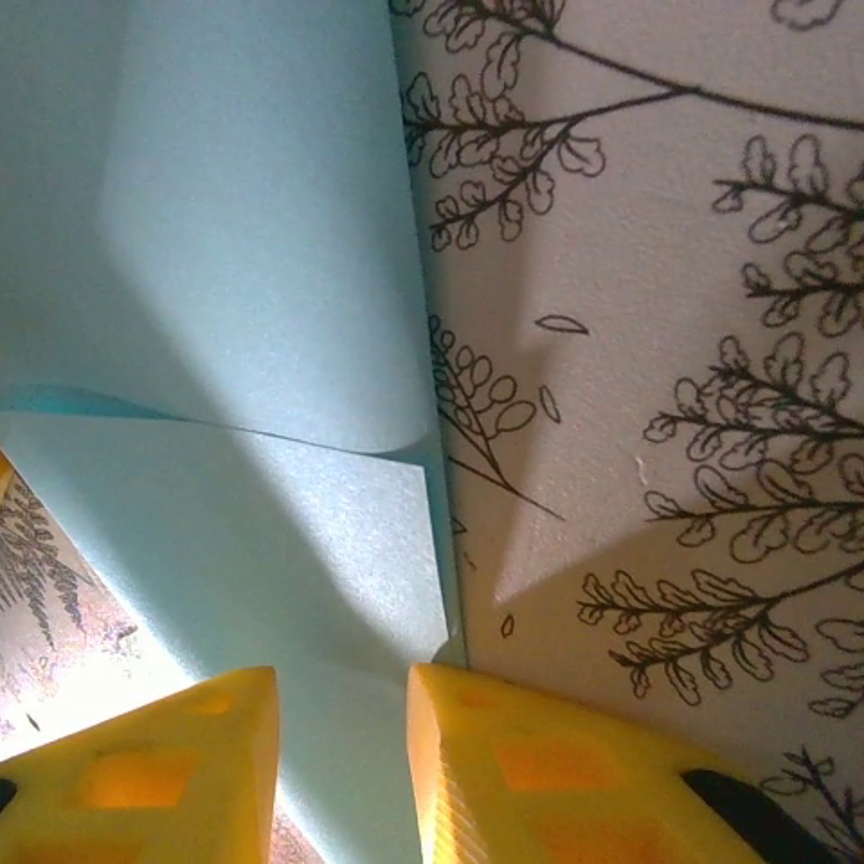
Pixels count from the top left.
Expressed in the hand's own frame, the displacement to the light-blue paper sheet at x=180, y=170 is 2.1 cm to the left, 6.4 cm up and 2.5 cm forward.
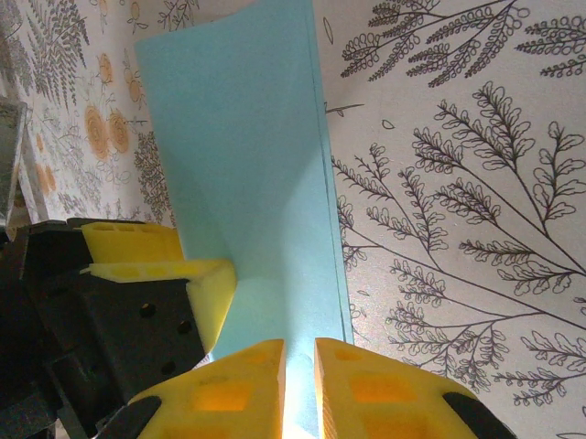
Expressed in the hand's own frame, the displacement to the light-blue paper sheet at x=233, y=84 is 2.6 cm to the left, 6.0 cm up and 8.3 cm forward.
